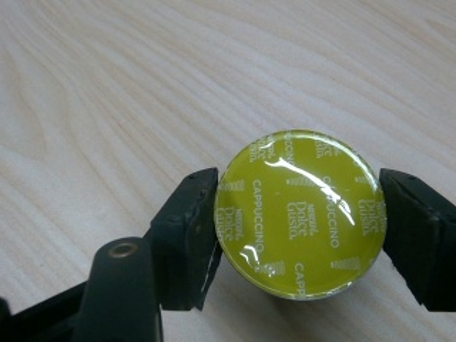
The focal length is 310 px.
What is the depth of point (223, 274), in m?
0.12
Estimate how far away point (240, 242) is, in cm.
7.7
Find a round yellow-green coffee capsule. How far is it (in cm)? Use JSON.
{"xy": [299, 204], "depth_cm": 8.0}
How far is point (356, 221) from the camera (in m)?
0.08
